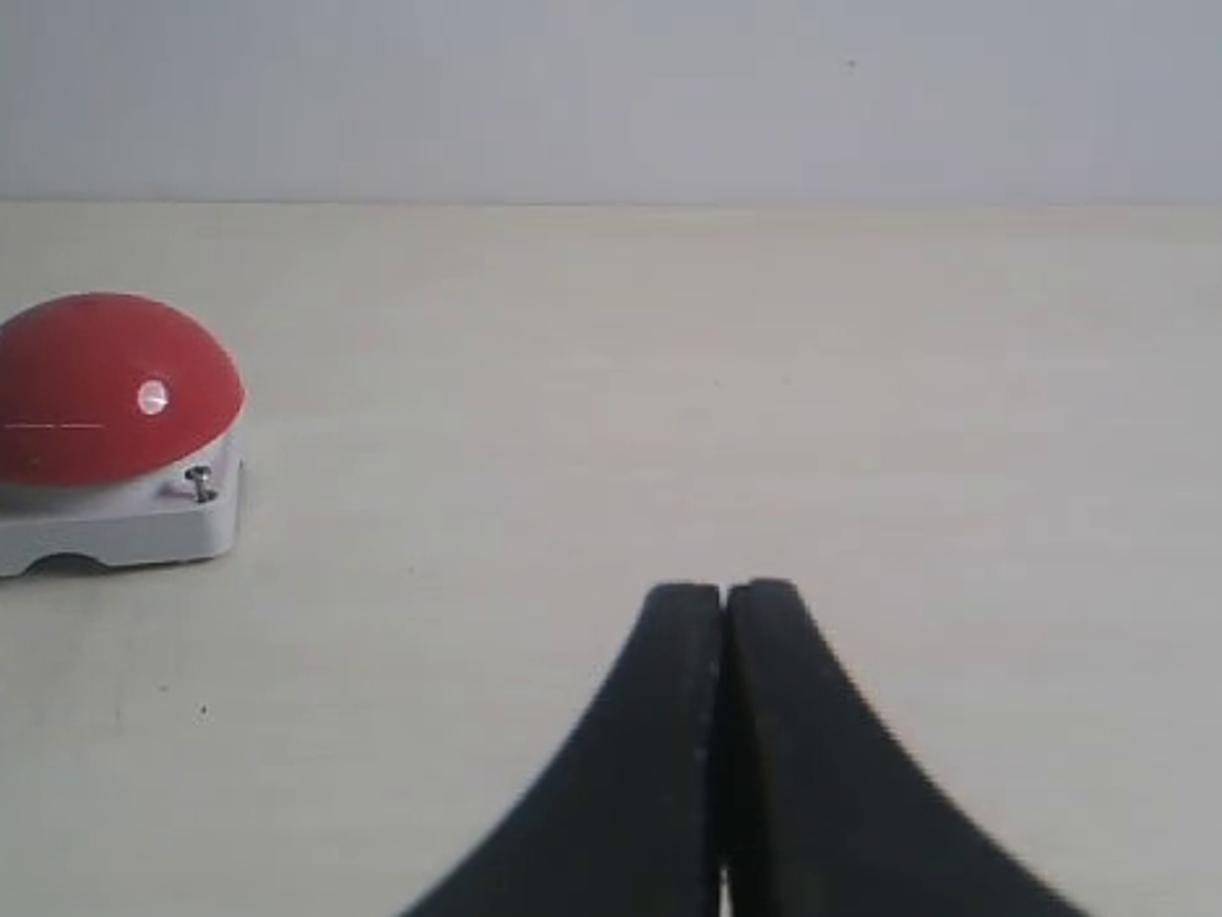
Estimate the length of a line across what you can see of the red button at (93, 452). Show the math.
True span ≈ 9.0 cm
Endpoints: (80, 296), (104, 566)
Span in the image = √((104 − 80)² + (566 − 296)²) = 271 px
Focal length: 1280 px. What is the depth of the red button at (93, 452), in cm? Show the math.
Distance from the camera = focal length × true span / span in the image = 1280 × 9.0 / 271 = 42.5 cm
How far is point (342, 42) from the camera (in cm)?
65.5
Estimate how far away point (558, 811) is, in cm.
7.9
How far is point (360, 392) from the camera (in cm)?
52.3
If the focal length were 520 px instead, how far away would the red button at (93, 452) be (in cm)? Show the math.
Distance from the camera = focal length × true span / span in the image = 520 × 9.0 / 271 = 17.3 cm
